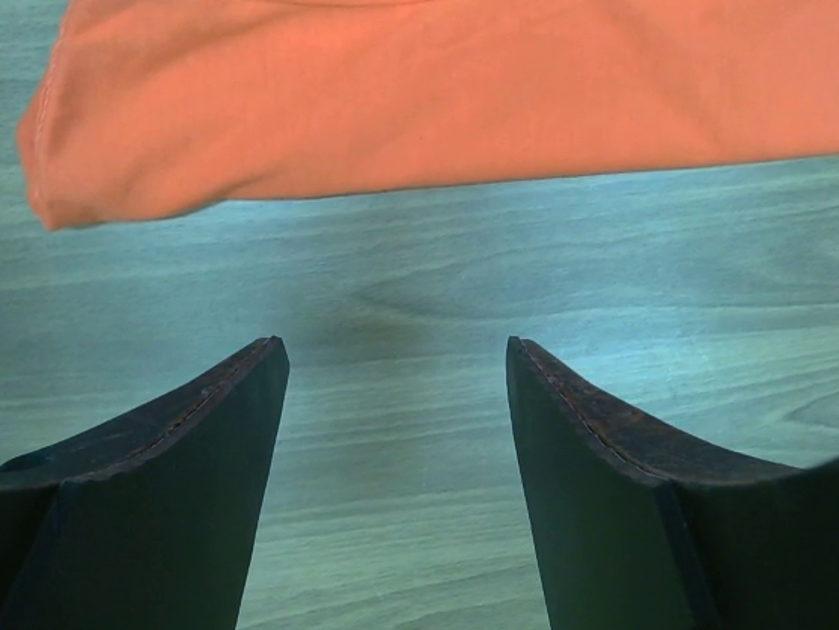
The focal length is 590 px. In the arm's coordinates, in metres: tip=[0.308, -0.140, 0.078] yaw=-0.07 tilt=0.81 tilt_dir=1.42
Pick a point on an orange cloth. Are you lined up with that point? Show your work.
Orange cloth: pixel (241, 58)
Going straight down, the gripper lands at: (388, 315)
Offset right in the image ≈ -0.045 m
Offset up in the image ≈ 0.085 m
Image right, in the arm's axes = (cos(yaw), sin(yaw)) = (cos(-0.07), sin(-0.07)) = (0.998, -0.070)
Image up, in the arm's axes = (-sin(yaw), cos(yaw)) = (0.070, 0.998)
Move = offset right × image right + offset up × image up = -0.045 × (0.998, -0.070) + 0.085 × (0.070, 0.998) = (-0.039, 0.088) m
New position = tip + move = (0.308, -0.140) + (-0.039, 0.088) = (0.269, -0.052) m
Length of the move = √((-0.039)² + 0.088²) = 0.096 m
Lined up (within 0.02 m)? 0.096 ≥ 0.02, so no
